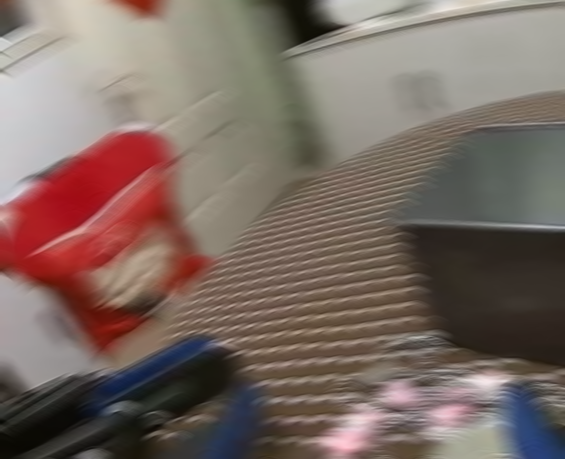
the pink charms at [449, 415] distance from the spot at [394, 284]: 10.4 cm
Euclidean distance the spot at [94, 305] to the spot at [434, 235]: 92.3 cm
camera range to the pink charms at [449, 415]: 15.1 cm
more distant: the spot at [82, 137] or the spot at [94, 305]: the spot at [82, 137]
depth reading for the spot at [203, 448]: 8.7 cm
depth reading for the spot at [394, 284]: 24.7 cm
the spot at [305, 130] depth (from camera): 257.7 cm
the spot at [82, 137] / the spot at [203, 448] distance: 187.1 cm
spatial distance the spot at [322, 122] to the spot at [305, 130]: 122.7 cm
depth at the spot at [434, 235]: 15.6 cm
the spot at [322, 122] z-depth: 137.4 cm
